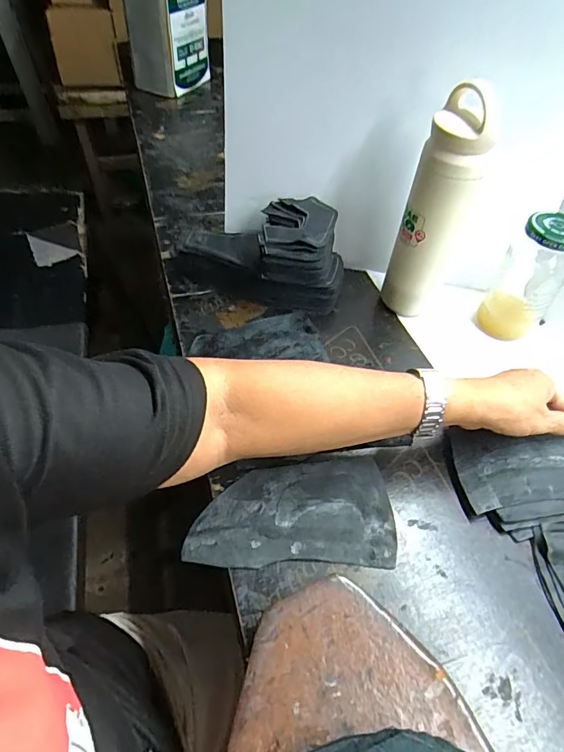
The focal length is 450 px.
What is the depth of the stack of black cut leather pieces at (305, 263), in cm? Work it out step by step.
Edges: (308, 197), (308, 312)
Physical size ~ 14.1 cm
Size in the image = 312 - 197 = 115 px
Distance = focal length * physical size / size in the image = 450 * 14.1 / 115 = 55.2 cm
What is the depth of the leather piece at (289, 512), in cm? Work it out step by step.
Edges: (184, 539), (397, 541)
Physical size ~ 18.6 cm
Size in the image = sqrt((397 - 184)**2 + (541 - 539)**2) = 213 px
Distance = focal length * physical size / size in the image = 450 * 18.6 / 213 = 39.3 cm
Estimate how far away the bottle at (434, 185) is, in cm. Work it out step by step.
Edges: (478, 79), (407, 317)
Physical size ~ 25.8 cm
Size in the image = sqrt((478 - 407)**2 + (317 - 79)**2) = 248 px
Distance = focal length * physical size / size in the image = 450 * 25.8 / 248 = 46.8 cm
